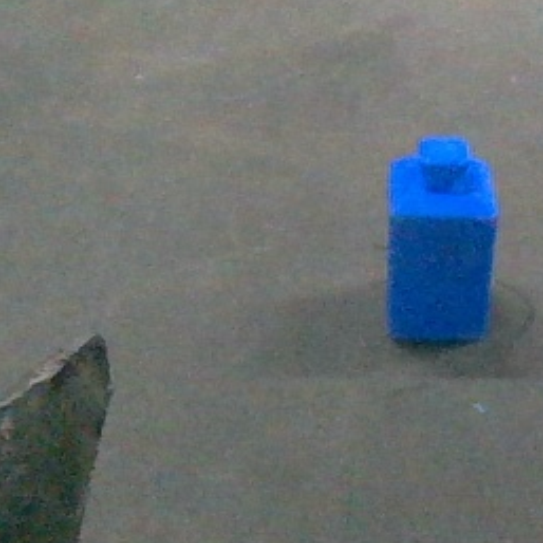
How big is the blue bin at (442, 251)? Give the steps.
Actual size ≈ 9.5 cm
Edges: (440, 342), (445, 139)
Size in pixels = √((445 - 440)² + (342 - 139)²) = 203 px
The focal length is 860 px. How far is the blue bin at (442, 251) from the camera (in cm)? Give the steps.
Distance from the camera = focal length · actual size / size in pixels = 860 · 9.5 / 203 = 40.2 cm
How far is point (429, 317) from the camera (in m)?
0.39
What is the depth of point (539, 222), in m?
0.48
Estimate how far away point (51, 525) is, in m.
0.09
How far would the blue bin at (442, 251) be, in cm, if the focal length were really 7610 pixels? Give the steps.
Distance from the camera = focal length · actual size / size in pixels = 7610 · 9.5 / 203 = 356.1 cm
